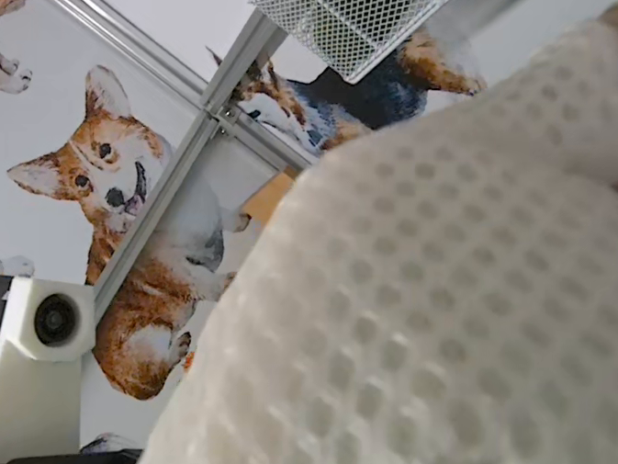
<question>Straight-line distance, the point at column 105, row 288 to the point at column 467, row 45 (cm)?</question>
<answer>~50.8 centimeters.</answer>
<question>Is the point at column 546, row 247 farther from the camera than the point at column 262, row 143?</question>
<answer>No.</answer>
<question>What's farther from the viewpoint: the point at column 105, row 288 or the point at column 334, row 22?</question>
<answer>The point at column 105, row 288.</answer>
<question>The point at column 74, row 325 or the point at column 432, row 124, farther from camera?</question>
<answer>The point at column 74, row 325.</answer>
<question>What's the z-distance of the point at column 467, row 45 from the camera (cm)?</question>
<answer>~64.6 centimeters.</answer>
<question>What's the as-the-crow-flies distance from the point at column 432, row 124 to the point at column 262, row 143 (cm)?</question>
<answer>~86.3 centimeters.</answer>
